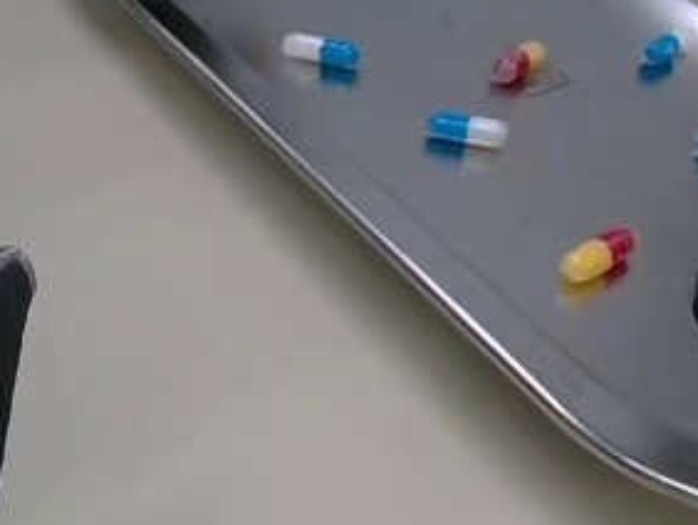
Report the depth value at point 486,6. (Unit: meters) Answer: The range from the camera to point 486,6 is 0.332 meters.
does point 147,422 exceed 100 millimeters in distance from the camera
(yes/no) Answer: yes
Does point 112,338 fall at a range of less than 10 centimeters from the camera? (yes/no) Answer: no
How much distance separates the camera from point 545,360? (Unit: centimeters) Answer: From the viewpoint of this photo, point 545,360 is 17.8 centimeters away.
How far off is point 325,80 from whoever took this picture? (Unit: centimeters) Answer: The camera sees point 325,80 at a depth of 29.1 centimeters.
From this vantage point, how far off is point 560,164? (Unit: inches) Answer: From the viewpoint of this photo, point 560,164 is 10.4 inches away.
